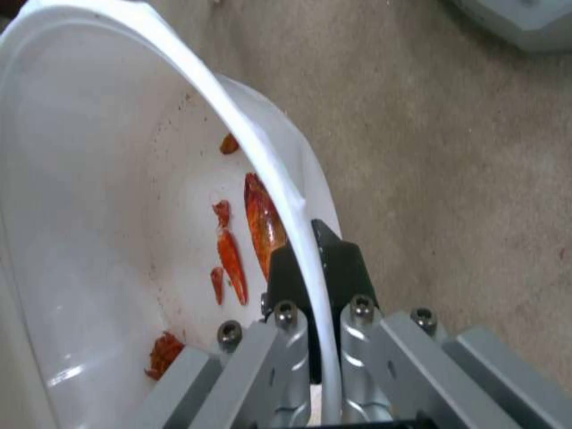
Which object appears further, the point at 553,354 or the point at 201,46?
the point at 201,46

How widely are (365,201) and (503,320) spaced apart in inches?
13.57

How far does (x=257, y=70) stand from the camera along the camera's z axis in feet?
2.845

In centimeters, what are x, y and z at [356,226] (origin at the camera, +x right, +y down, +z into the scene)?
(17.7, 2.1, 74.6)

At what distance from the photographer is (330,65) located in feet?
2.499

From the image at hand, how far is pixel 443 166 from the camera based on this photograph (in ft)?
2.134

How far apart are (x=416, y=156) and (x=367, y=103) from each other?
0.154 metres

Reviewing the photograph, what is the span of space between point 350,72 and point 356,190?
0.227 m

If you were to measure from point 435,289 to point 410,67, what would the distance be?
1.285ft

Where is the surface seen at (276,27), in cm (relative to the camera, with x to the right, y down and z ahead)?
(-3.3, -40.5, 83.2)

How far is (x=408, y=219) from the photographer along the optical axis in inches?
27.04

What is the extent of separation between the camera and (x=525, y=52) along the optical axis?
0.585 metres

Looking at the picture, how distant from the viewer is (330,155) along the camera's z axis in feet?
2.531

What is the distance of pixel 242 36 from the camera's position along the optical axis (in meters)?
0.886

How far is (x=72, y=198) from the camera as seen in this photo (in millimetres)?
190

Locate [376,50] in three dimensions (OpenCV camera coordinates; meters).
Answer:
(0.217, -0.302, 0.708)

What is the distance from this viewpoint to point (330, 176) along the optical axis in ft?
2.482

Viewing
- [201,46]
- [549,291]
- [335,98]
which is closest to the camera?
[549,291]

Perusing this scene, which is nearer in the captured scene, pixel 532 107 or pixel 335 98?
pixel 532 107

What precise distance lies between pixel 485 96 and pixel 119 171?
0.698 metres

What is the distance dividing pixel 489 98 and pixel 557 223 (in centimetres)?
22.7

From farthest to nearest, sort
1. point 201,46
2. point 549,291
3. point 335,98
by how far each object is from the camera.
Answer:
1. point 201,46
2. point 335,98
3. point 549,291
